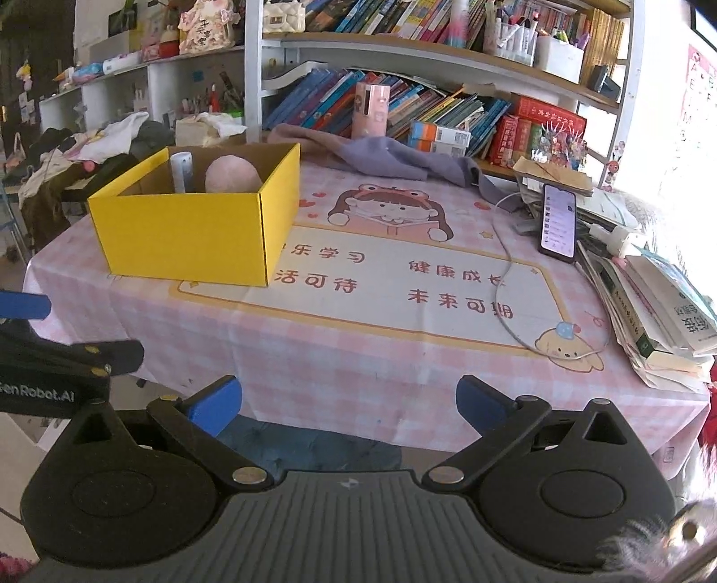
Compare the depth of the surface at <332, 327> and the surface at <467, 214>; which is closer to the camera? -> The surface at <332, 327>
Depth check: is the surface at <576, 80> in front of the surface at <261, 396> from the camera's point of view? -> No
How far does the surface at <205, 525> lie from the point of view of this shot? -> 41 mm
